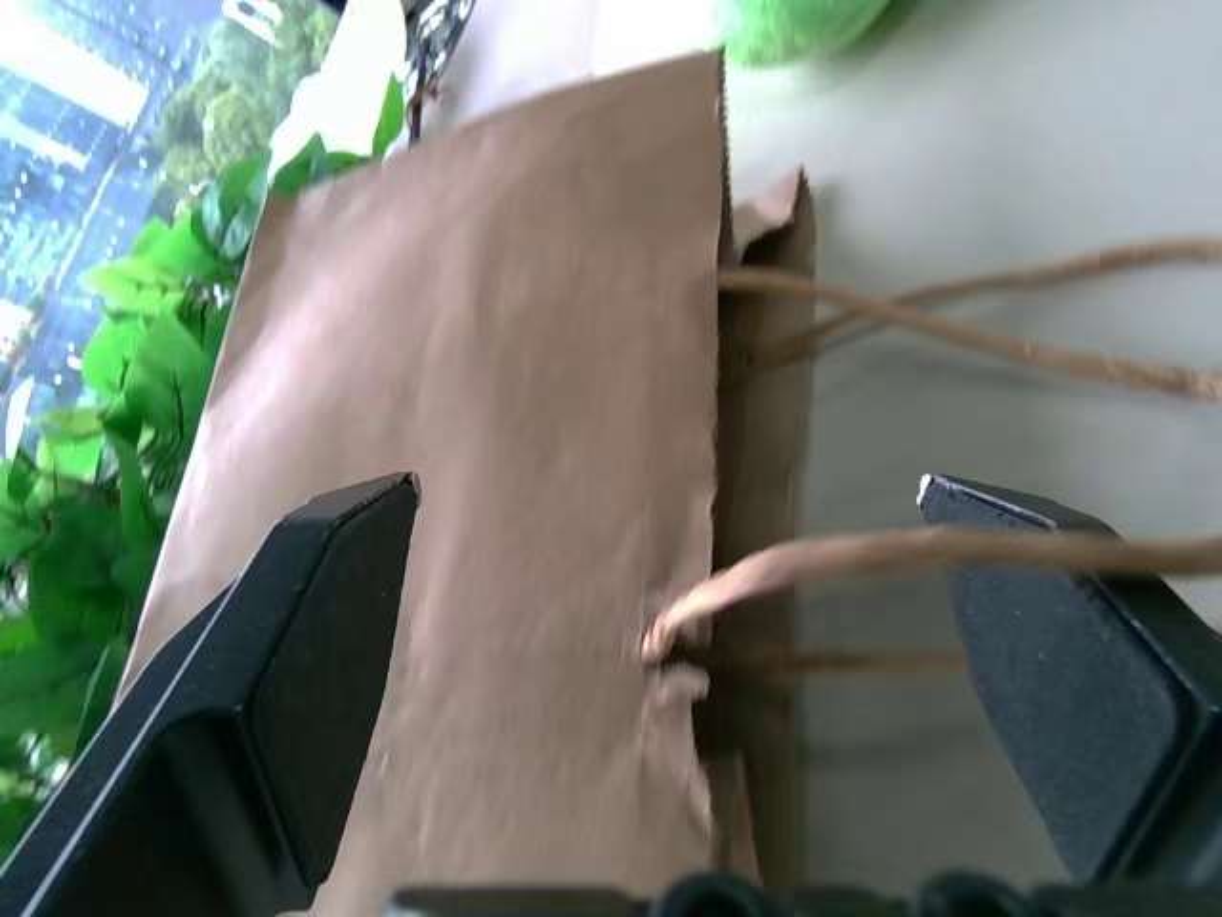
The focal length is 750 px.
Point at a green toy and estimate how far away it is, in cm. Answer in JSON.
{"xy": [766, 33], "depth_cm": 19.1}
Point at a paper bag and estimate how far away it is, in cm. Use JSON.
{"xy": [482, 314], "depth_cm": 16.5}
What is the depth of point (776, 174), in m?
0.201
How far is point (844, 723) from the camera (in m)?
0.136
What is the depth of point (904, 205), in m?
0.168
